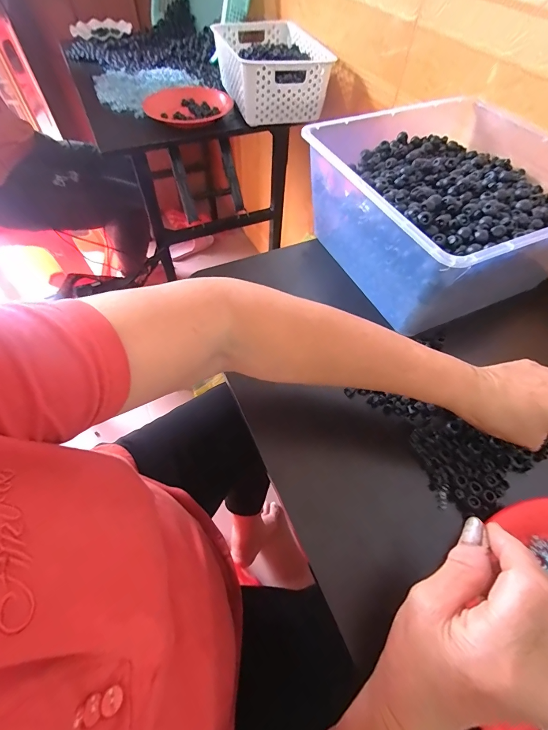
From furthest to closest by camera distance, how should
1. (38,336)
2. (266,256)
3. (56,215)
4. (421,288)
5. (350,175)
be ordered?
(56,215), (266,256), (350,175), (421,288), (38,336)

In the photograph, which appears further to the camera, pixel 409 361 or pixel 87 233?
pixel 87 233

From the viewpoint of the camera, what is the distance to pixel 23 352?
16.8cm

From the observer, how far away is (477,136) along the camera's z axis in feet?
1.723

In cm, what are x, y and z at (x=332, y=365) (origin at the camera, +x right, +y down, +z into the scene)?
(5.1, 0.1, 29.5)

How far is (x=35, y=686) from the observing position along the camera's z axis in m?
0.151

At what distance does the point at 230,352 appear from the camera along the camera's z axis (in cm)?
29.0

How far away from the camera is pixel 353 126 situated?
0.472m

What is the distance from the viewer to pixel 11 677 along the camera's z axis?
0.145 metres

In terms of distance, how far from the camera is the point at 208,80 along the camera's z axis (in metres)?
0.913

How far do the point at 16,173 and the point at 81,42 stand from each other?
0.523 m

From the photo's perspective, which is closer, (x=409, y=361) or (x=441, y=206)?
(x=409, y=361)

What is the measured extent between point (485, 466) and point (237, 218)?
89.2cm

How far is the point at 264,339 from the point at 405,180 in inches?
12.91

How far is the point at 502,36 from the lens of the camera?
17.94 inches

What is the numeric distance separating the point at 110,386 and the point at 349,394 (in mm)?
264

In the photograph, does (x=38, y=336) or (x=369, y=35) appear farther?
(x=369, y=35)

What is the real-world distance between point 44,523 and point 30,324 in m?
0.105

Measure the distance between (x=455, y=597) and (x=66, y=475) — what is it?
0.773 ft

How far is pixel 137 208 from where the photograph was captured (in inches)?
43.57

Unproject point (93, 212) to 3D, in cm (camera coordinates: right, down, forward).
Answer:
(-59.0, -49.9, 110.2)

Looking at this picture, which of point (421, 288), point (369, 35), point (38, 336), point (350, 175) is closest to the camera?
point (38, 336)

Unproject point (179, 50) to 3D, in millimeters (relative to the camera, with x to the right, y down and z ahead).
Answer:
(-285, -949, 1014)
